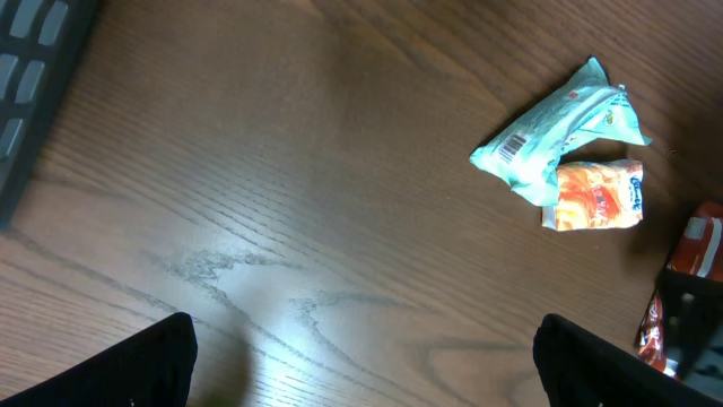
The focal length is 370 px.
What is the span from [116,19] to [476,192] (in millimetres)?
298

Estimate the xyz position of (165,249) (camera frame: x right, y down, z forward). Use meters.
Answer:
(-0.156, 0.035, 0.286)

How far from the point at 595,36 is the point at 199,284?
14.97 inches

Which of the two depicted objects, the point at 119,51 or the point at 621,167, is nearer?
the point at 119,51

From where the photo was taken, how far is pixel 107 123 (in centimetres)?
26.5

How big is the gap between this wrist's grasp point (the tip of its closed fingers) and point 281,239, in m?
0.211

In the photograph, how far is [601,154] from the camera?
316 mm

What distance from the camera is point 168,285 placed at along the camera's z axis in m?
0.291

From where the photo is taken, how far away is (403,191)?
11.84 inches

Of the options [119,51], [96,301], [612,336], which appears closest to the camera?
[119,51]

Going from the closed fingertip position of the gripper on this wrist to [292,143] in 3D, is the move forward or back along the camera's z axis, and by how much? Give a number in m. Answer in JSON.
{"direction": "forward", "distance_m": 0.188}

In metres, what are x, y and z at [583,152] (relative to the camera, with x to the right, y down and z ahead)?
(0.188, -0.045, 0.313)

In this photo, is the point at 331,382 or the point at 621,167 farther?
the point at 331,382

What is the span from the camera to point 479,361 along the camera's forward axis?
13.30 inches

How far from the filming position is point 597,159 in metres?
0.316

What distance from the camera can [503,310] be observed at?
331 mm

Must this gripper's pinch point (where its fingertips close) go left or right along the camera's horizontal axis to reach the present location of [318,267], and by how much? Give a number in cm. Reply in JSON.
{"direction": "left", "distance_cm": 3.8}

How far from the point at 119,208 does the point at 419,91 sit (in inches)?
9.75

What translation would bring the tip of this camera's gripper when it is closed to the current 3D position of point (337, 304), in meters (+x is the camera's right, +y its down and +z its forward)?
(-0.022, 0.051, 0.216)

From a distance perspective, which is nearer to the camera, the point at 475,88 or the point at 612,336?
the point at 475,88

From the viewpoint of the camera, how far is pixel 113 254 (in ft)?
0.924

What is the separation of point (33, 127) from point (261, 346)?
0.757 ft

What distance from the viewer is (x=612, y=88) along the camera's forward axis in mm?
259

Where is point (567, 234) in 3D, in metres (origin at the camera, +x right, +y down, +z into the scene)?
(0.181, 0.027, 0.326)

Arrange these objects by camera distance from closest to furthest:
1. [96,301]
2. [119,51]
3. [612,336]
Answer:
[119,51] → [96,301] → [612,336]

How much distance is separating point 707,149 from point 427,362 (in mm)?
318

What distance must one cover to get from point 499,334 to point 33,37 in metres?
0.402
